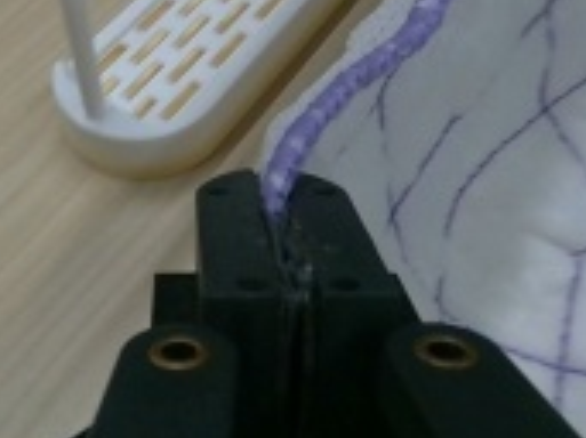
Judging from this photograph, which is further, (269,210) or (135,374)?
(269,210)

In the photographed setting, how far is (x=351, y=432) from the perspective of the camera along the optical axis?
81mm

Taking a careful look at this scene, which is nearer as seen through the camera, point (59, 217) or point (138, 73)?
point (59, 217)

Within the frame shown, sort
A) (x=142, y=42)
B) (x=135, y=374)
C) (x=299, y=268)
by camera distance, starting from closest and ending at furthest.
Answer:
(x=135, y=374) < (x=299, y=268) < (x=142, y=42)

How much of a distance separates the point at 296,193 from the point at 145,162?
6.26 inches

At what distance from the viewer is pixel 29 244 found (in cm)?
25.1

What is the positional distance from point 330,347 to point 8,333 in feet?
0.602

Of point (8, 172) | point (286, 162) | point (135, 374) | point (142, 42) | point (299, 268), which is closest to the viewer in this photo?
point (135, 374)

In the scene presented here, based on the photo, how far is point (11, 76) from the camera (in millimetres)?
291

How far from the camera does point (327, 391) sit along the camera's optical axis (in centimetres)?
8.0

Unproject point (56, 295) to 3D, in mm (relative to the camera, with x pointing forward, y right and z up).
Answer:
(242, -79, -26)

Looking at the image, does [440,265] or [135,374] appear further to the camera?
[440,265]

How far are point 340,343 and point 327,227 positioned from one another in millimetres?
20

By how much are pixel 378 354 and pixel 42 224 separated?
0.662 feet

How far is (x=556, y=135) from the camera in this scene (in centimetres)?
27.4

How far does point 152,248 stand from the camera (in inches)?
9.99

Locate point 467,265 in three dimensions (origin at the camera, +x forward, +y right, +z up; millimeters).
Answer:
(244, 54, -14)

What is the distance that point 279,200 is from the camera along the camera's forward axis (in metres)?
0.107

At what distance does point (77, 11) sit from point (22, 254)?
90 millimetres

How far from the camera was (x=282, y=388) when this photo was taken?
8.2 cm

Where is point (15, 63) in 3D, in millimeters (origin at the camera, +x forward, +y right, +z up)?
(295, -116, 65)

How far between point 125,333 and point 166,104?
0.087m

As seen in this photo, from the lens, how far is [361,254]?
0.287 ft
